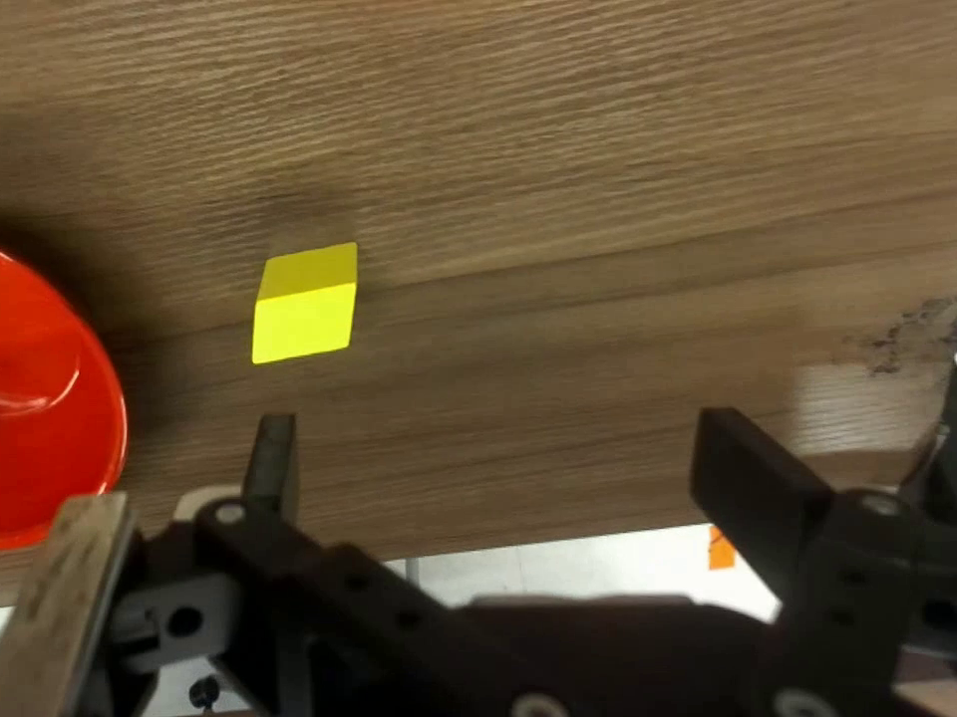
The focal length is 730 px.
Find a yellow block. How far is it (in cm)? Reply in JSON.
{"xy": [303, 312], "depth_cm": 27.0}
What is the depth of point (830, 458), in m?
0.361
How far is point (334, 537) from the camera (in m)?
0.393
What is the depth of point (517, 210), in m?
0.296
